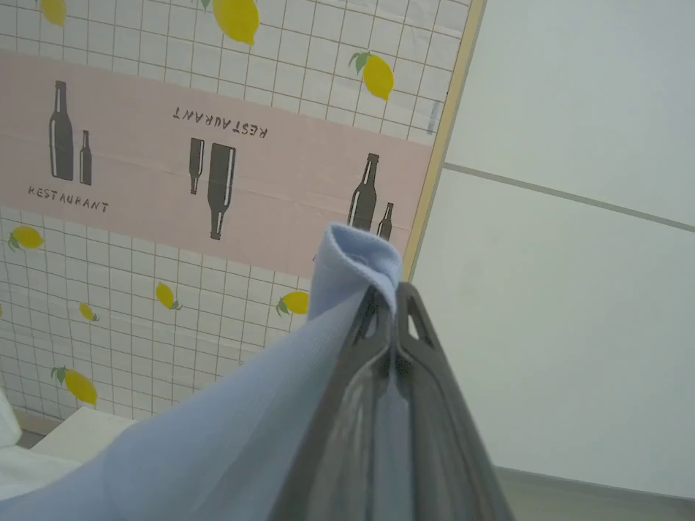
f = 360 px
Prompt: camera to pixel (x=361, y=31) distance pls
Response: 59.9 cm

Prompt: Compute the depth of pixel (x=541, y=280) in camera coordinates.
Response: 85.1 cm

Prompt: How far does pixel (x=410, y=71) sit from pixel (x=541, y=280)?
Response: 58.4 cm

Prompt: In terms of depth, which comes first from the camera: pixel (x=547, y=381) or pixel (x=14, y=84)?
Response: Pixel (x=14, y=84)

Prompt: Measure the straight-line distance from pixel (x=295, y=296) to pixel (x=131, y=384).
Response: 46.5 cm

